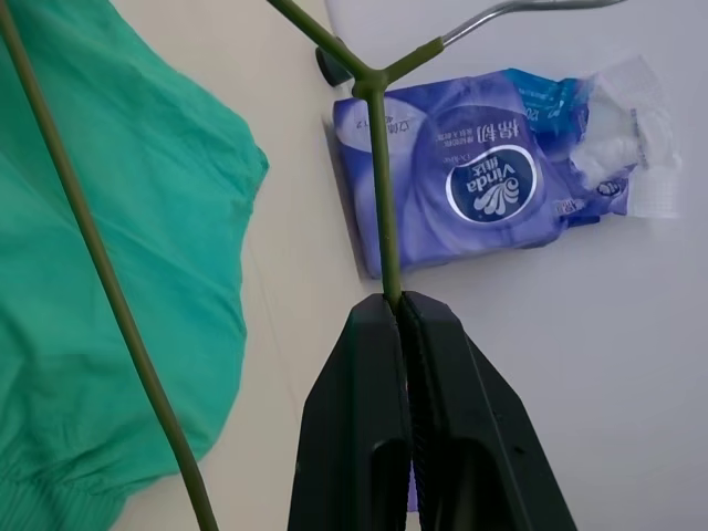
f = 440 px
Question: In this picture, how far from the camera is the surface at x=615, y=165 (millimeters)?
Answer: Depth: 616 mm.

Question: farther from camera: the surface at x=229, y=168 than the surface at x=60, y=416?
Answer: Yes

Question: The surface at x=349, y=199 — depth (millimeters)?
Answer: I'd say 601 mm.

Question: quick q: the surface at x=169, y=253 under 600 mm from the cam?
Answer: Yes

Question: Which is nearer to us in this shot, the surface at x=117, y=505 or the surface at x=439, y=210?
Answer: Looks like the surface at x=117, y=505.

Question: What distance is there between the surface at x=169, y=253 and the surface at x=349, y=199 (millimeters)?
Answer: Somewhere around 366 mm.

